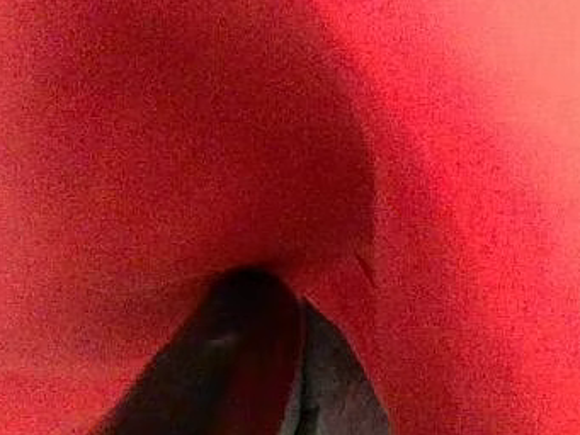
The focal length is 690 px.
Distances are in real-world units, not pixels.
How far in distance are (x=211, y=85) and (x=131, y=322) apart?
0.126 ft

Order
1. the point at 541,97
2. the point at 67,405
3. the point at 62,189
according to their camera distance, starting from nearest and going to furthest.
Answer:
the point at 541,97 → the point at 62,189 → the point at 67,405

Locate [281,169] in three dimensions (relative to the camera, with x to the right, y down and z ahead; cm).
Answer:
(-0.1, -0.5, 7.5)

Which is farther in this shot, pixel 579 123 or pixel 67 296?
pixel 67 296

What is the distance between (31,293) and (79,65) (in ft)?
0.11

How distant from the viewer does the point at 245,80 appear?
0.219 feet

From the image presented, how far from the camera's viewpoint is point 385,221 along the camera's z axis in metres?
0.06

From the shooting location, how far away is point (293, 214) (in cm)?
8.2

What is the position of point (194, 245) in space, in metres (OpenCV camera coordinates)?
(-0.011, 0.003, 0.083)

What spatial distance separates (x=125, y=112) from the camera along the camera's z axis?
7.2 centimetres

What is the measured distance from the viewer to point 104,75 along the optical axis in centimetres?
7.0

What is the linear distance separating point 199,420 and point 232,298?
0.056 ft

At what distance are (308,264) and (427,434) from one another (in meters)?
0.03

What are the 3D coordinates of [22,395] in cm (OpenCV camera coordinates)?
(-4.2, 2.9, 11.5)

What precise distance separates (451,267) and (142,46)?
0.116ft

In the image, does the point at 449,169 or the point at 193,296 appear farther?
the point at 193,296

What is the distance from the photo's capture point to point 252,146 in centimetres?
7.2

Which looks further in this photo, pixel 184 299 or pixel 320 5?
pixel 184 299

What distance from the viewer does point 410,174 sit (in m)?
0.06

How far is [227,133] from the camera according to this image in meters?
0.07

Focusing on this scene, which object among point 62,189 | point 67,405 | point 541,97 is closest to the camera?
point 541,97

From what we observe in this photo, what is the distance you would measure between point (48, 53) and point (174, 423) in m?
0.04

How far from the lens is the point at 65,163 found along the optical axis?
0.253ft
